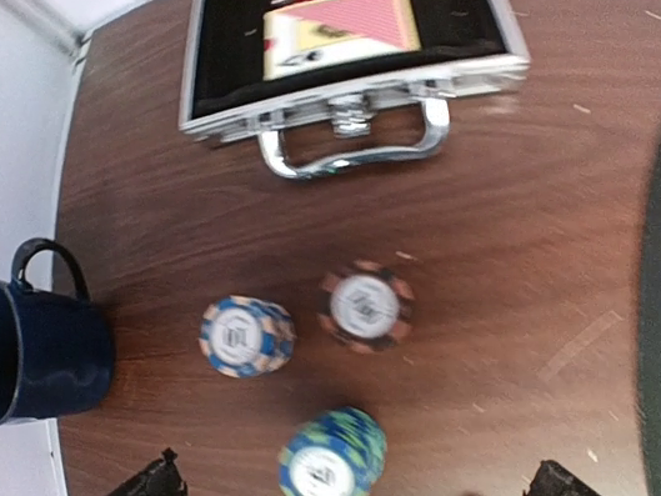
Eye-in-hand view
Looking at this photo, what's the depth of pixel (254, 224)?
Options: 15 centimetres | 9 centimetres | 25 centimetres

25 centimetres

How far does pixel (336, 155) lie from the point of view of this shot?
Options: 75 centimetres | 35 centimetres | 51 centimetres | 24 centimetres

24 centimetres

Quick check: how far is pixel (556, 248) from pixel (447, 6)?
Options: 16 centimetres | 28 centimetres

16 centimetres

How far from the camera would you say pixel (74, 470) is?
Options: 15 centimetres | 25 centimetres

25 centimetres

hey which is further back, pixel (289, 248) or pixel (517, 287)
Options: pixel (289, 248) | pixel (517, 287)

pixel (289, 248)

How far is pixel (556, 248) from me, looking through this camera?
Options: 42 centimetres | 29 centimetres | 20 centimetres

20 centimetres

